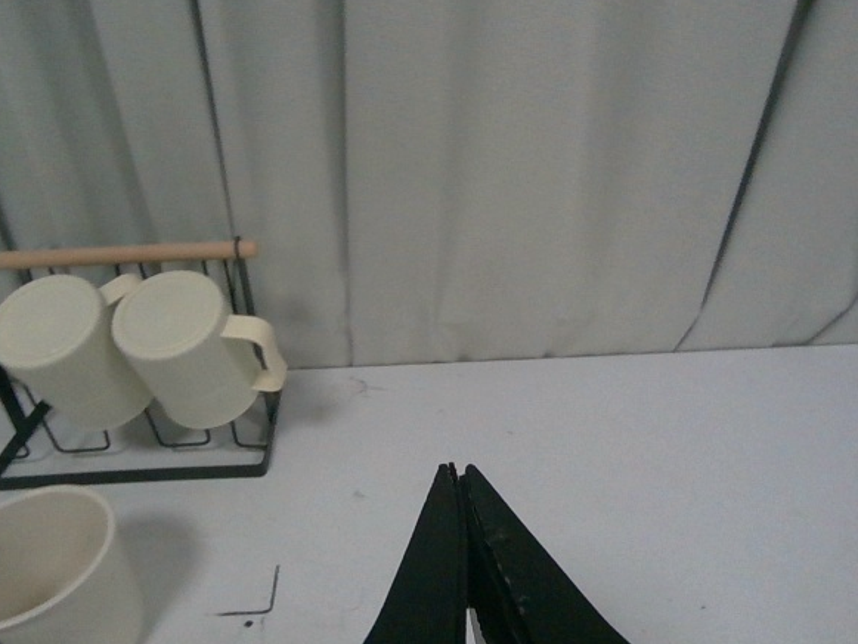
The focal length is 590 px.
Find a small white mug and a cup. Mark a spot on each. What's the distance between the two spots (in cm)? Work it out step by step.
Small white mug: at (49, 330), depth ≈ 37.5 cm
Cup: at (176, 330), depth ≈ 37.9 cm
Gap in the image plane ≈ 8.1 cm
Depth gap = 37.9 - 37.5 = 0.4 cm
Straight-line distance = sqrt(gap in the image plane^2 + depth gap^2) = sqrt(8.1^2 + 0.4^2) = 8.1 cm
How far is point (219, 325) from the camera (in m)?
0.384
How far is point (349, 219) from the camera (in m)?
0.488
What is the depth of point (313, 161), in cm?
45.8
